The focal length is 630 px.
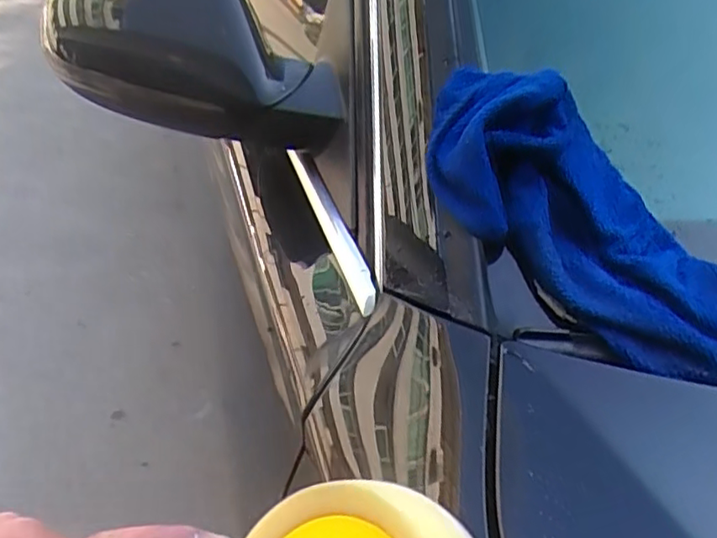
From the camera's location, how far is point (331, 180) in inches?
22.92

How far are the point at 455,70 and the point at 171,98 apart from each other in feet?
0.977

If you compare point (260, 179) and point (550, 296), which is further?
point (260, 179)

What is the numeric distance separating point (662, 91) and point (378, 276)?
27.5 centimetres

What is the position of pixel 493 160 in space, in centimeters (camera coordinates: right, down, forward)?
(8.4, -6.7, 38.7)

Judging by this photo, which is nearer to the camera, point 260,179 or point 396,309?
point 396,309

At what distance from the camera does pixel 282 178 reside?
0.643 m

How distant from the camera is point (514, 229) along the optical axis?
394 mm

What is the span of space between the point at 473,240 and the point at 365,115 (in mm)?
136

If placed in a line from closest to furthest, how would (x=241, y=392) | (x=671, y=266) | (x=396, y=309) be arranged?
(x=671, y=266) → (x=396, y=309) → (x=241, y=392)

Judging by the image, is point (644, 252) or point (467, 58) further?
point (467, 58)

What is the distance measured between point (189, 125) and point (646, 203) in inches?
16.06

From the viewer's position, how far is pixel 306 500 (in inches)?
12.55

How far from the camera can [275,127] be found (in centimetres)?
55.6

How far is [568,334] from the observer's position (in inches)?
14.56

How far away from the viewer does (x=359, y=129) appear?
1.559ft

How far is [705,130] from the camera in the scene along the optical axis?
1.510ft

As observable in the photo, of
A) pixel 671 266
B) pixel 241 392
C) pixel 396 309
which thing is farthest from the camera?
pixel 241 392

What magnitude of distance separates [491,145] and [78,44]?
2.123ft

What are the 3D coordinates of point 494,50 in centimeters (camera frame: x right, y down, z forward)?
(10.1, -16.2, 46.2)

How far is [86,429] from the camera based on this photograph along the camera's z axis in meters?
1.620

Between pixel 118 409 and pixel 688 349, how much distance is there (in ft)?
4.949

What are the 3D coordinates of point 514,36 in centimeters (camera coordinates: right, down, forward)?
(11.8, -17.6, 47.4)
